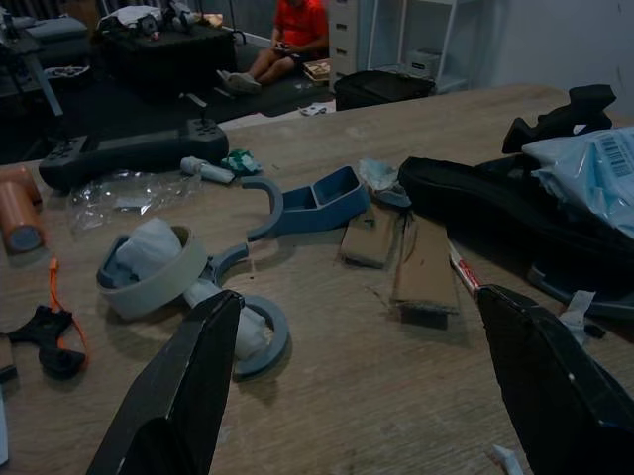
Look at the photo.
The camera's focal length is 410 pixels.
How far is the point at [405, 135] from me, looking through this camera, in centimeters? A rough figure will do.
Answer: 52 cm from the camera.
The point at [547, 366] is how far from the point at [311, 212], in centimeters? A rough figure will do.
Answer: I'd say 28 cm.
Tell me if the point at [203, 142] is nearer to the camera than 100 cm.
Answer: Yes.
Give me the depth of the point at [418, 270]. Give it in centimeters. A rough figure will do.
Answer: The point at [418, 270] sits about 31 cm away.
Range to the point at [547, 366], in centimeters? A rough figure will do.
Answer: It's about 8 cm away.
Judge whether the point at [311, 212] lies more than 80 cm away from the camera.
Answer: No.
